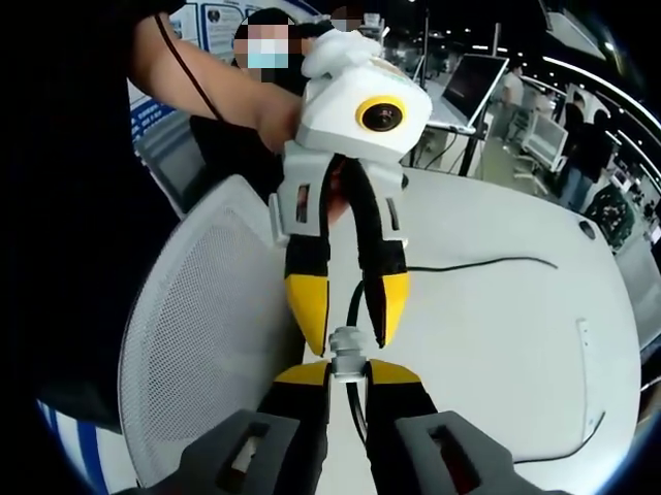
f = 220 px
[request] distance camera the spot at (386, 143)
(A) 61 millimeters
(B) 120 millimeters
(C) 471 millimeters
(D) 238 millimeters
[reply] B
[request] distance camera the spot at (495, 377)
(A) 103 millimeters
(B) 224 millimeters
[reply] B
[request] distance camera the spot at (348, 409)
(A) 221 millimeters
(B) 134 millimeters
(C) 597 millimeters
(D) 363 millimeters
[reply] A
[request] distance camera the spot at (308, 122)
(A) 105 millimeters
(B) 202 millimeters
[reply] A
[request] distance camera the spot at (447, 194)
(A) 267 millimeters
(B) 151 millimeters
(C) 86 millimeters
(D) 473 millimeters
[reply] D
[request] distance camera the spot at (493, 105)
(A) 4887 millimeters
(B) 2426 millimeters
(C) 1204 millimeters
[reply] B
